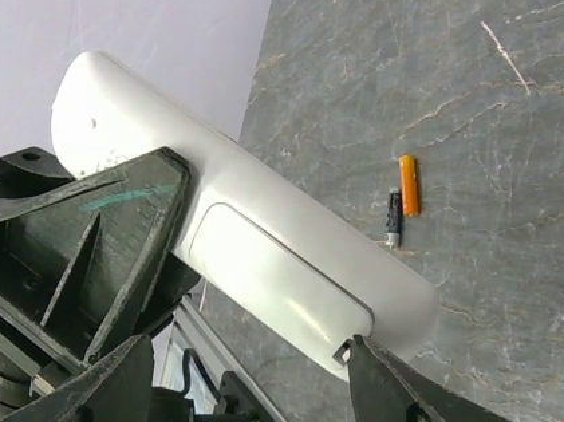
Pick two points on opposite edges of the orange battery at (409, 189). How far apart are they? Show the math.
Physical size ≈ 4.4 cm
Edge pixels: (407, 154), (411, 216)
Apparent size = √((411 − 407)² + (216 − 154)²) = 62 px
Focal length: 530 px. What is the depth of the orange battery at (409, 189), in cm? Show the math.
Depth = focal length × physical size / apparent size = 530 × 4.4 / 62 = 37.6 cm
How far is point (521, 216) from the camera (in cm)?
28.6
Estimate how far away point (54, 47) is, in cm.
59.1
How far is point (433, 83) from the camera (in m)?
0.36
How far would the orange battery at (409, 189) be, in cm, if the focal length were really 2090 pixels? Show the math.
Depth = focal length × physical size / apparent size = 2090 × 4.4 / 62 = 148.3 cm
